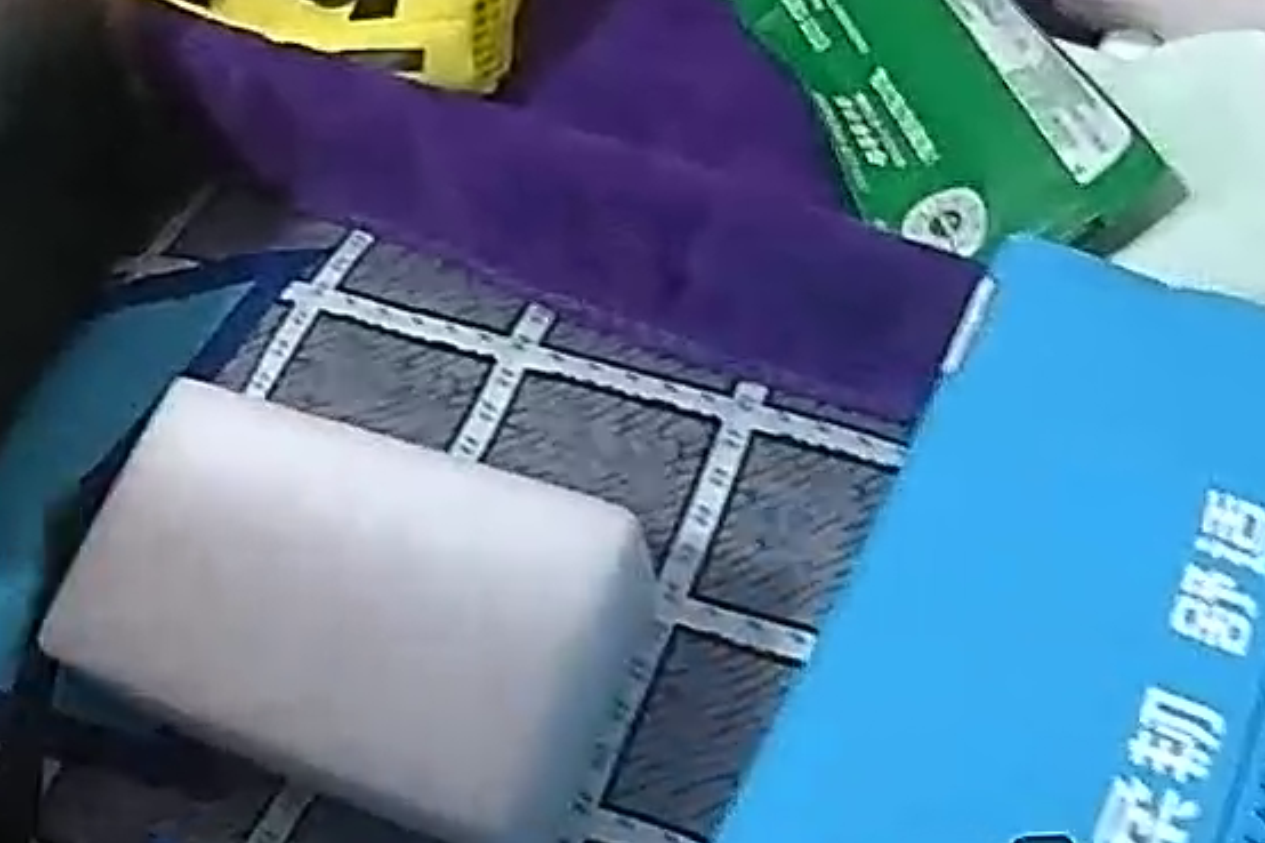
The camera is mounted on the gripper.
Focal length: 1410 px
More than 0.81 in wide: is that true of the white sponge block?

yes

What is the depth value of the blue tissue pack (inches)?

6.0 in

